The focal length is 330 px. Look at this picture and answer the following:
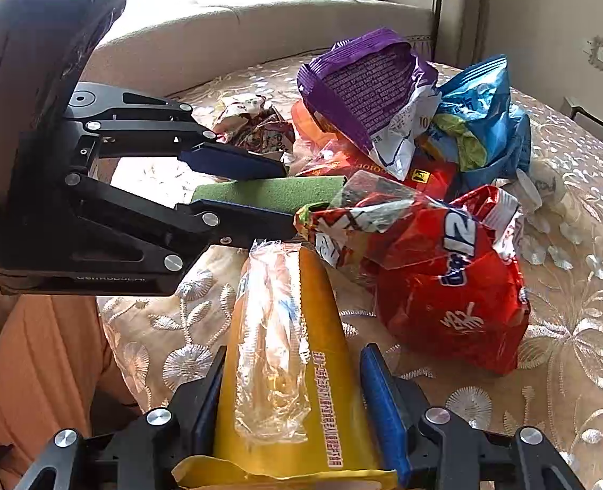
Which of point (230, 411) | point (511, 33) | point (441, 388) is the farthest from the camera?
point (511, 33)

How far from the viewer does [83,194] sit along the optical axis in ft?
0.315

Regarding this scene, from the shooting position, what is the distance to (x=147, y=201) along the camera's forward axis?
11.0 centimetres

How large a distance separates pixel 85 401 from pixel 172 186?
0.298 m

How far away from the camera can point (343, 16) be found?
64.2 centimetres

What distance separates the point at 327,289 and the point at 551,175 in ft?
0.695

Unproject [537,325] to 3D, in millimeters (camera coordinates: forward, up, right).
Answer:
(146, -42, 134)

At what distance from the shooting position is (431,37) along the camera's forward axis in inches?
45.55

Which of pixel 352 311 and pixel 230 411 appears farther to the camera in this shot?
pixel 352 311

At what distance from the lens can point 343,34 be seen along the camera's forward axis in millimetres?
668

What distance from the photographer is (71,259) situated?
0.086m

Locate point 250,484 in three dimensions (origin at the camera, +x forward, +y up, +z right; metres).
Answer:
(0.058, -0.053, -0.011)

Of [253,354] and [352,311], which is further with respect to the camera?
[352,311]

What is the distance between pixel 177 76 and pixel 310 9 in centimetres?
35.0

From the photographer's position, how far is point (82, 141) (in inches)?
4.21

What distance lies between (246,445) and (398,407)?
1.59 inches

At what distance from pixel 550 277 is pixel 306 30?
0.625 m

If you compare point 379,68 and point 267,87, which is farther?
point 267,87

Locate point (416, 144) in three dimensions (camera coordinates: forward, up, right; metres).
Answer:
(0.166, 0.056, 0.063)

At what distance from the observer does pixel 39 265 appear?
0.077 metres

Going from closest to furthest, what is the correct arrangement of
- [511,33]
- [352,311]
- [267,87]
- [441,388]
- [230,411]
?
[230,411] < [441,388] < [352,311] < [267,87] < [511,33]

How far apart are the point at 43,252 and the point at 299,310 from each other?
8.5 centimetres

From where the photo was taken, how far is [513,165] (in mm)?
171
